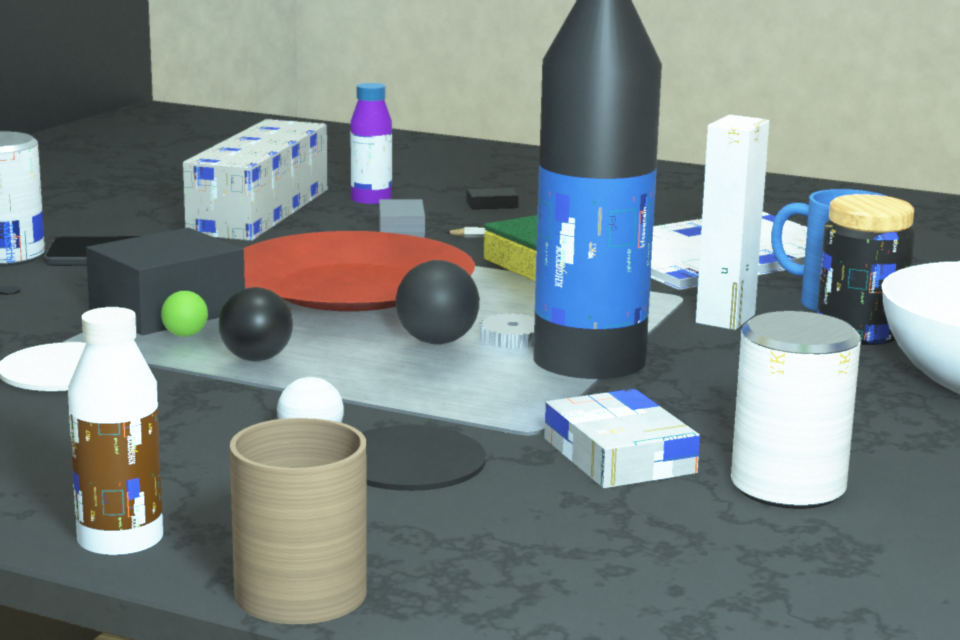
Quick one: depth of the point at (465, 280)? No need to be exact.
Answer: 4 feet.
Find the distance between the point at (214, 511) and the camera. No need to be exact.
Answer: 3 feet.
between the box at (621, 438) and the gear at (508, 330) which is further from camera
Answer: The gear.
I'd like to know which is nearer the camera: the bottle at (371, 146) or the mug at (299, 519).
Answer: The mug.
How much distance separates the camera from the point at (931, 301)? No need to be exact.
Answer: 4 feet.
